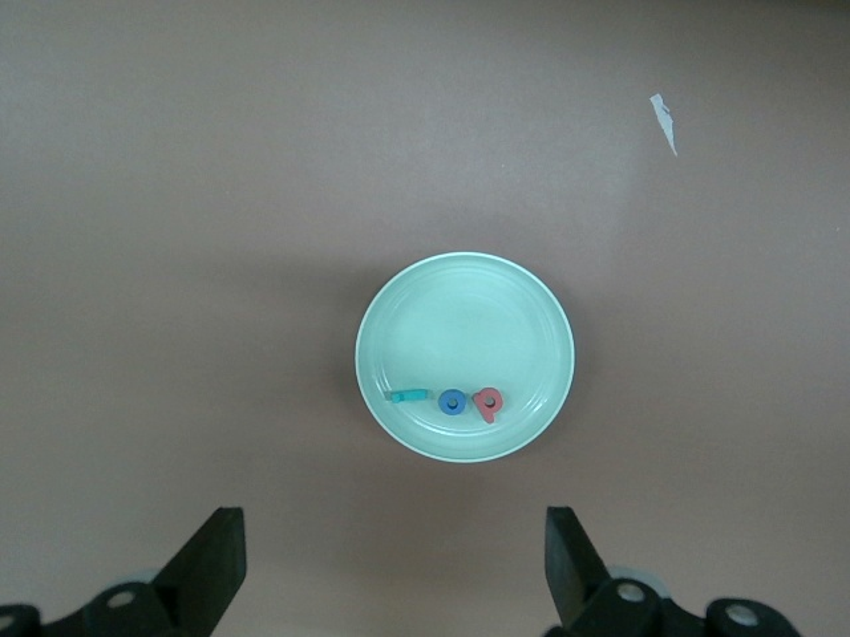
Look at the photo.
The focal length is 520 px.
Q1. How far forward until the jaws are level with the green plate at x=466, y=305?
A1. 12.5 inches

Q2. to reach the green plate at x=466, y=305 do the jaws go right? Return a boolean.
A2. true

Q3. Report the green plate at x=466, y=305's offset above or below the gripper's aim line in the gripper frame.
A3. up by 2.0 inches

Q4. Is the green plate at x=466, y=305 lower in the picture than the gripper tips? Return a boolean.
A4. false

